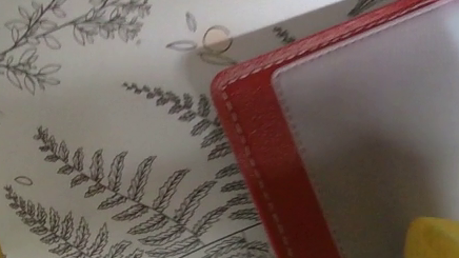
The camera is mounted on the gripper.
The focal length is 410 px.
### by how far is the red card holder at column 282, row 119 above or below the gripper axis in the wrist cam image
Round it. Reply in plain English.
Roughly 2cm up.

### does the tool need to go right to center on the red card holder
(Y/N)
Y.

